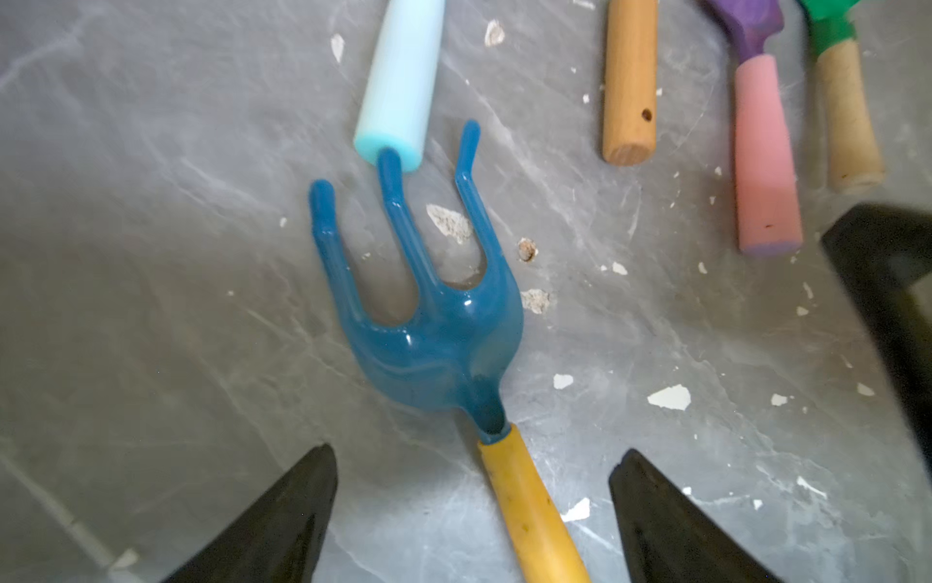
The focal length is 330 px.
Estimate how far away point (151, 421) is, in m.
0.107
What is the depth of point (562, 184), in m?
0.158
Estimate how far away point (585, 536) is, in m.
0.146
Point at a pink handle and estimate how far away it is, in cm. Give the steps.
Position in the image: (765, 175)
Opposite edges: (758, 55), (771, 255)
Size in pixels = sqrt((771 - 758)**2 + (255 - 55)**2) = 200 px
Real size ~ 10.4 cm
Distance = focal length * real size / size in pixels = 330 * 10.4 / 200 = 17.2 cm
